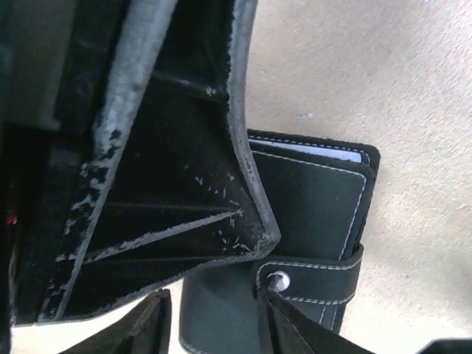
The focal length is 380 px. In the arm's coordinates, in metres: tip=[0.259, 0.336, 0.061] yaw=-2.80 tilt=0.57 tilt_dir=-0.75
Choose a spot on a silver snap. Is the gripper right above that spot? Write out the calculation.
Silver snap: at (279, 278)
Where the gripper would land: (226, 287)
Gap right in the image ≈ 0.023 m
Gap up in the image ≈ 0.008 m
Image right, in the arm's axes = (cos(yaw), sin(yaw)) = (cos(-2.80), sin(-2.80)) = (-0.942, -0.335)
Image up, in the arm's axes = (-sin(yaw), cos(yaw)) = (0.335, -0.942)
Move = gap right × image right + gap up × image up = 0.023 × (-0.942, -0.335) + 0.008 × (0.335, -0.942) = (-0.019, -0.015) m
Goal = tip + move = (0.259, 0.336) + (-0.019, -0.015) = (0.240, 0.321) m
Length of the move = √((-0.019)² + (-0.015)²) = 0.024 m
Lined up (within 0.02 m)? 0.024 ≥ 0.02, so no
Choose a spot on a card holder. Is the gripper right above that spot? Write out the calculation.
Card holder: at (318, 171)
Where the gripper would land: (226, 287)
Gap right in the image ≈ 0.035 m
Gap up in the image ≈ 0.051 m
Image right, in the arm's axes = (cos(yaw), sin(yaw)) = (cos(-2.80), sin(-2.80)) = (-0.942, -0.335)
Image up, in the arm's axes = (-sin(yaw), cos(yaw)) = (0.335, -0.942)
Move = gap right × image right + gap up × image up = 0.035 × (-0.942, -0.335) + 0.051 × (0.335, -0.942) = (-0.016, -0.060) m
Goal = tip + move = (0.259, 0.336) + (-0.016, -0.060) = (0.243, 0.276) m
Length of the move = √((-0.016)² + (-0.060)²) = 0.062 m
Lined up (within 0.02 m)? 0.062 ≥ 0.02, so no
